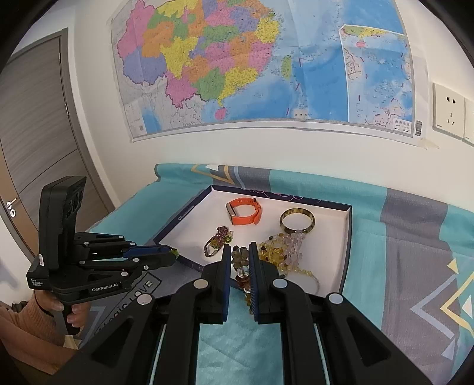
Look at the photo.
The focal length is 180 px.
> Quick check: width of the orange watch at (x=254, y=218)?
6.0 cm
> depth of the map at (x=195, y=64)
32.8 cm
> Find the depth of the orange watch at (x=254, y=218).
31.4 cm
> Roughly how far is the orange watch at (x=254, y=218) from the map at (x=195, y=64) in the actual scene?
38.0 cm
